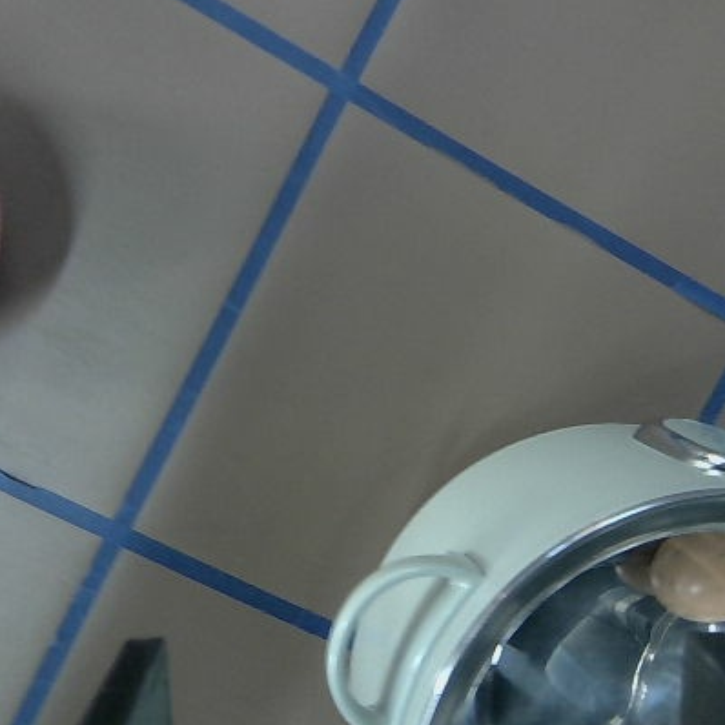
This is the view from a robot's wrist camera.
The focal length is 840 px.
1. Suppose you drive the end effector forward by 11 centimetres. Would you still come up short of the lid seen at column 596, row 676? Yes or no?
Yes.
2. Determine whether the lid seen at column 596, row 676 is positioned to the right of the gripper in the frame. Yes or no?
Yes.
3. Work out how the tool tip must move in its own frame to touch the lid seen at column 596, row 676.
10.2 centimetres right, then 11.9 centimetres down, then 22.4 centimetres forward.
